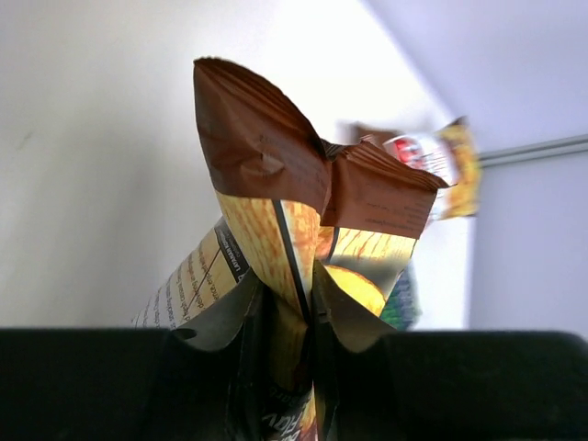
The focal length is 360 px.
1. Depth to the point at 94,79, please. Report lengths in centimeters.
26.7 cm
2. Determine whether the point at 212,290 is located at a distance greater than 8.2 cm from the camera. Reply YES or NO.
YES
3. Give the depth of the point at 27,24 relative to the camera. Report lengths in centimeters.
24.0 cm
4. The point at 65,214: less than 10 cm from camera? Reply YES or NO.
NO
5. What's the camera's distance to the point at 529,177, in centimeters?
80.2 cm
